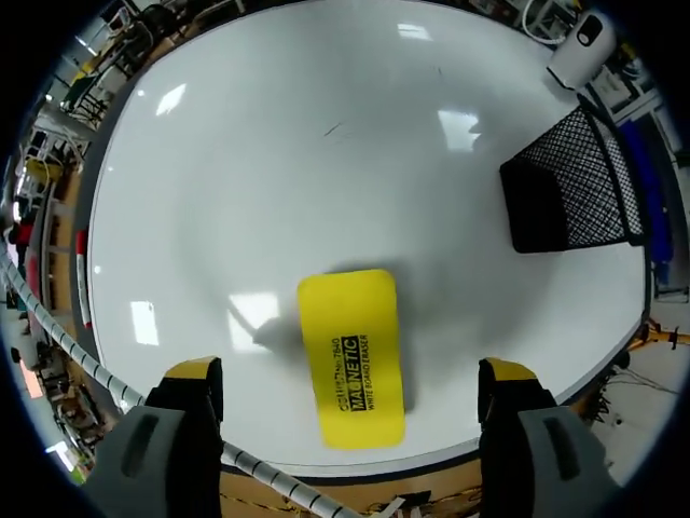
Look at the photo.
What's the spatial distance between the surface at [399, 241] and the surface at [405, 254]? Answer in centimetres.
0.9cm
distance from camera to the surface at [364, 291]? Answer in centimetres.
11.1cm
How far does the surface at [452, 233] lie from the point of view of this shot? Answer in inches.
5.4in
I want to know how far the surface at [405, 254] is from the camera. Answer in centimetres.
13.7cm
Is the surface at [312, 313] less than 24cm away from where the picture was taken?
yes
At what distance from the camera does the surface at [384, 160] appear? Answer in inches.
5.5in
